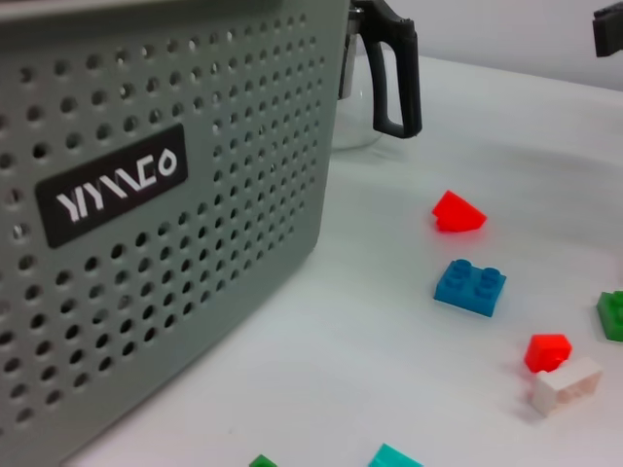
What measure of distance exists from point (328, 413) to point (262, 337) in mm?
57

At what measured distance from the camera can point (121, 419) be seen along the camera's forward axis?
241 millimetres

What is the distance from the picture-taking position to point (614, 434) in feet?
0.816

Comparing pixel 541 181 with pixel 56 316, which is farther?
pixel 541 181

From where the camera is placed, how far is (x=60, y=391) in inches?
7.67

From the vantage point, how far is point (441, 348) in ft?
0.956

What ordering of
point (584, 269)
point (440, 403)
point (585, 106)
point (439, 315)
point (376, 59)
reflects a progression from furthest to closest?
point (585, 106)
point (376, 59)
point (584, 269)
point (439, 315)
point (440, 403)

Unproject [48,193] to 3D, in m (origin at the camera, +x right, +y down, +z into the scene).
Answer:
(-0.072, -0.012, 0.166)

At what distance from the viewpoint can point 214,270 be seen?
9.73 inches

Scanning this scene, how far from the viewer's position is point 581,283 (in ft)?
1.154

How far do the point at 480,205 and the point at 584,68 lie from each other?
0.473 meters

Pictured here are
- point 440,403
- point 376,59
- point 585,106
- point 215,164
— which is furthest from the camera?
point 585,106

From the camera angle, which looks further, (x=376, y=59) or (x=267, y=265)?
(x=376, y=59)

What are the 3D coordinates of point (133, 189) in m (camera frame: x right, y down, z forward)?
(-0.056, -0.016, 0.193)

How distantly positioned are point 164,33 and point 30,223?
0.228 feet

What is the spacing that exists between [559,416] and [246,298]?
0.147 m

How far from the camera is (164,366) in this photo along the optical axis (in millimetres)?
240

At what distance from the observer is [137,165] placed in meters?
0.191

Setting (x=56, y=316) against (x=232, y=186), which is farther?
(x=232, y=186)

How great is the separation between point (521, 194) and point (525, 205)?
0.81 inches

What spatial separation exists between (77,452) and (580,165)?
18.17 inches

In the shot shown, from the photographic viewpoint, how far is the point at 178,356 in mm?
246

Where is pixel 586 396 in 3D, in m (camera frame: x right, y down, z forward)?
(0.125, 0.071, 0.267)
